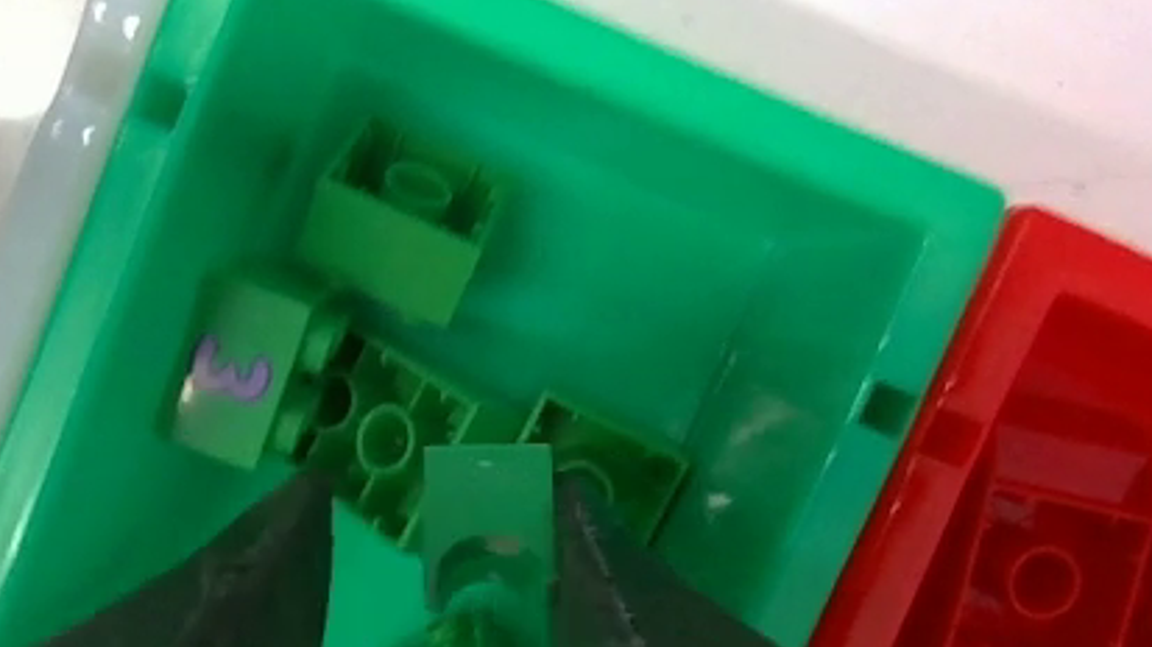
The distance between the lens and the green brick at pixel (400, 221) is 19.5 centimeters.
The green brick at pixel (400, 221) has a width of 3.2 centimeters.
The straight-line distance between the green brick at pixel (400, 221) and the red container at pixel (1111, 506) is 13.5 centimeters.
